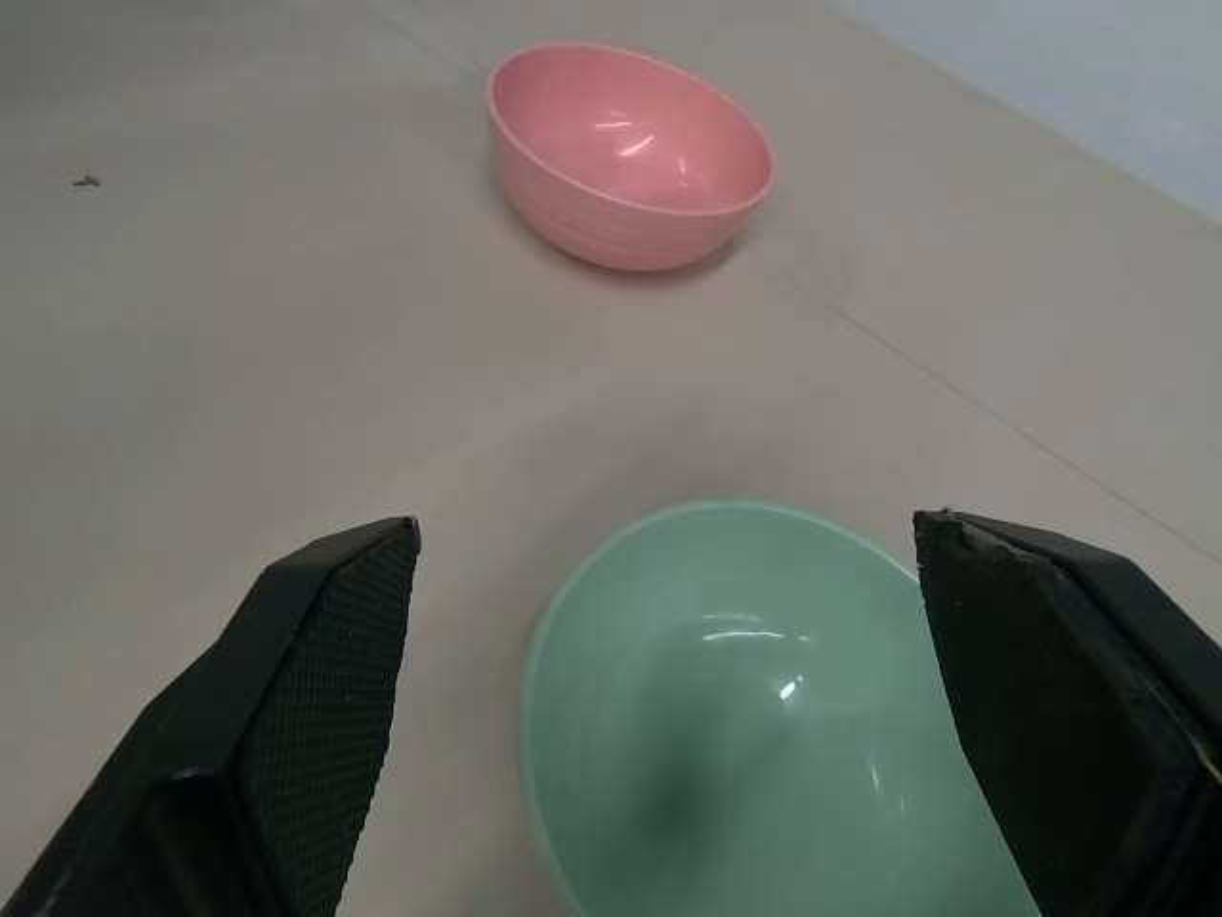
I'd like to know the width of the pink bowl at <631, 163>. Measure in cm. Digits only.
12.2
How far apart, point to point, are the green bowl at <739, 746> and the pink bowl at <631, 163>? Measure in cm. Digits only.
27.8
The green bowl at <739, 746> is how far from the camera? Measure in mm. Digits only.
215
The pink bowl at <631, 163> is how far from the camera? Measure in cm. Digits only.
37.2
